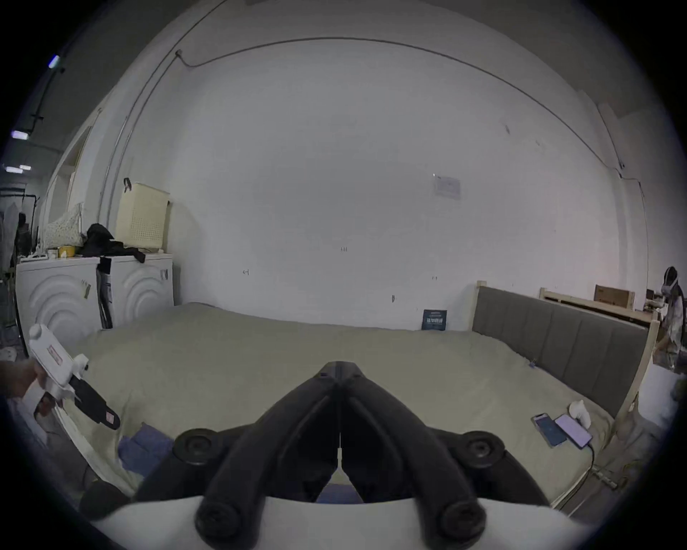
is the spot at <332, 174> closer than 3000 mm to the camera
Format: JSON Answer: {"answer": true}
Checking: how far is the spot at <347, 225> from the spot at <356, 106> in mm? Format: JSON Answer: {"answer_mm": 931}
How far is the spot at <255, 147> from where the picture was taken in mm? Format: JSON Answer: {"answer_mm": 1185}
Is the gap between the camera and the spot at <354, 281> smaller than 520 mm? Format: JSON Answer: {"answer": false}
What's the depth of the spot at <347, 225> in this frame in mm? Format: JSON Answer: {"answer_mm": 1218}
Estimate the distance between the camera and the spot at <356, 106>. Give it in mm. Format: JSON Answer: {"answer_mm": 1152}
